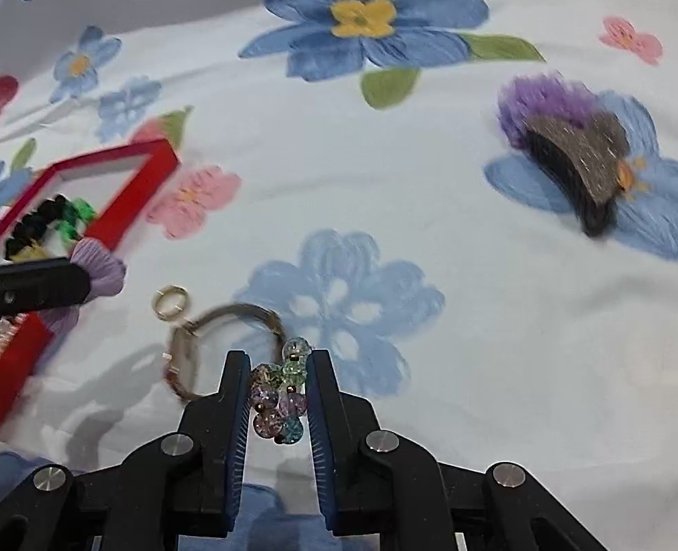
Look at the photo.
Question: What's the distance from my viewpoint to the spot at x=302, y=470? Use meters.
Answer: 0.160 m

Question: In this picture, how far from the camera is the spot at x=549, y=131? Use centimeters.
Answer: 23.2 cm

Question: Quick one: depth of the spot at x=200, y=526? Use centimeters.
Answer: 6.3 cm

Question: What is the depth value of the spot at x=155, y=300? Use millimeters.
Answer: 247 mm

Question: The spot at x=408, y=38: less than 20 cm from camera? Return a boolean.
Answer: false

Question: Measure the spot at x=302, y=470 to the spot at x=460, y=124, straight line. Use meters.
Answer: 0.254 m

